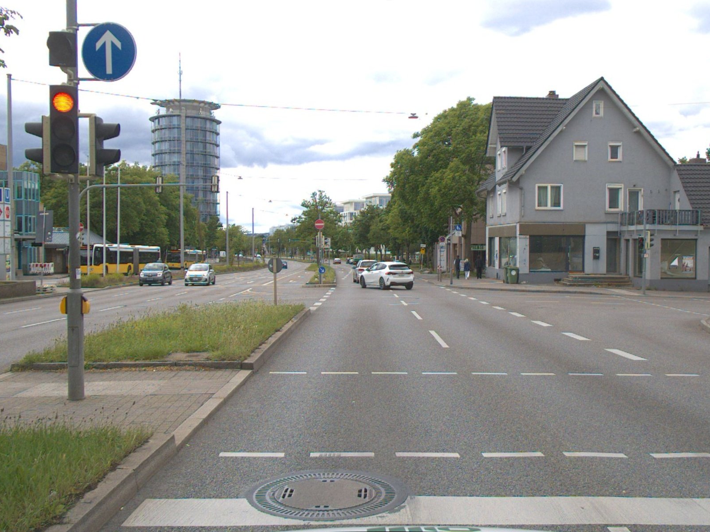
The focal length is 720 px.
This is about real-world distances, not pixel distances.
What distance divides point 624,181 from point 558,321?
27.7 meters

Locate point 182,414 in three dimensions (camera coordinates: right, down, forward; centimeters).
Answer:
(-166, 137, 699)

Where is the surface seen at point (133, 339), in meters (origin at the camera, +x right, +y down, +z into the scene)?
(-3.34, 1.06, 10.99)

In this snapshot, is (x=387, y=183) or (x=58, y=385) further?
(x=387, y=183)

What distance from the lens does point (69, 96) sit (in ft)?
24.2

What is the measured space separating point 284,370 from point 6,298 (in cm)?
2507

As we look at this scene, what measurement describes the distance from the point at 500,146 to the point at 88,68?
133 ft

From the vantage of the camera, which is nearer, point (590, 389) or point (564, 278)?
point (590, 389)

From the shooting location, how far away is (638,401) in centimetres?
790

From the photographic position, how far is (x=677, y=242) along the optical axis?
42582mm

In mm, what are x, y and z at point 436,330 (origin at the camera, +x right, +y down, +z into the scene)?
(1805, 1364, 15810)

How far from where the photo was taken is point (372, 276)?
40232 mm

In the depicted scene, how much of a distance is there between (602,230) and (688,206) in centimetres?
503

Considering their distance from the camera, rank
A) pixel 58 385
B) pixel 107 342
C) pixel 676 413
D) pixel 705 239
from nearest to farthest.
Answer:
pixel 676 413
pixel 58 385
pixel 107 342
pixel 705 239

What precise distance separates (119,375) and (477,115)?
55.5 meters

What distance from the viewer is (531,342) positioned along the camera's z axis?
1365cm

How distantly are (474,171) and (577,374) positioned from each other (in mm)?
54504

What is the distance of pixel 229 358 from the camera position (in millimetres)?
9994

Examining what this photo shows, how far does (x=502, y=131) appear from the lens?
46769mm

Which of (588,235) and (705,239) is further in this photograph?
(588,235)

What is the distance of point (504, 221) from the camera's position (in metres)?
48.0

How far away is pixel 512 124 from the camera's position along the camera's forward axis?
4709 cm

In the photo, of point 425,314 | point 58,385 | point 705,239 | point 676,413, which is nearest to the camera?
point 676,413
